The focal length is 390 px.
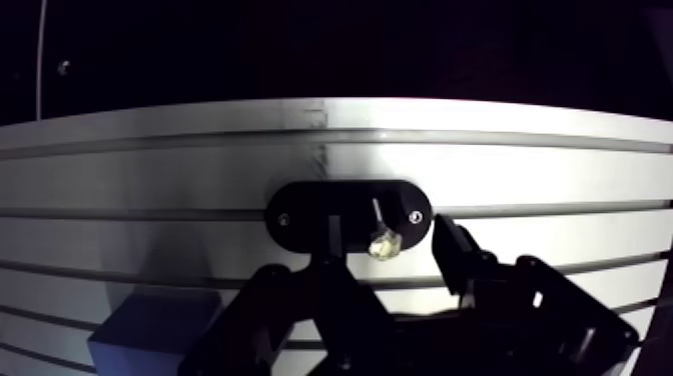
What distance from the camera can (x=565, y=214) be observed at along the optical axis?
24.6 centimetres

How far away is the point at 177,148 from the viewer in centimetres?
23.9

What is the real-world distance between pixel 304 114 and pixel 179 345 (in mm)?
158

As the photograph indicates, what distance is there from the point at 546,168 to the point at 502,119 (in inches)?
1.96

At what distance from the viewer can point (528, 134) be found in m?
0.238

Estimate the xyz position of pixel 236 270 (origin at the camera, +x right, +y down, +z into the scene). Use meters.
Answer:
(-0.058, 0.054, 0.255)

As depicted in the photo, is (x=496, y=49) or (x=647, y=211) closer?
(x=496, y=49)

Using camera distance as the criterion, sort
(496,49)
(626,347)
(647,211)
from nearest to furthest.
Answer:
1. (626,347)
2. (496,49)
3. (647,211)

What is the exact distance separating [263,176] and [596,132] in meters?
0.244

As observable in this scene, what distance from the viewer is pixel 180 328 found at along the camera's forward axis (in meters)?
0.219

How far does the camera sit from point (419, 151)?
23.6 centimetres

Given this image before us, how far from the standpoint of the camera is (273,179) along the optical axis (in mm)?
242

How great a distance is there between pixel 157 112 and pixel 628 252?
0.386m

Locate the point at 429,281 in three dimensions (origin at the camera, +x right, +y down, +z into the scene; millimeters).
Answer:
(76, 64, 261)

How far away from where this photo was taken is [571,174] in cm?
23.7

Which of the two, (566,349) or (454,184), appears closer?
(566,349)

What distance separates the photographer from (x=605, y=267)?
25.7 centimetres

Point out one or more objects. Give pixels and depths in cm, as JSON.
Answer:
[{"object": "bolt", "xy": [383, 240], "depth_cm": 19.2}]
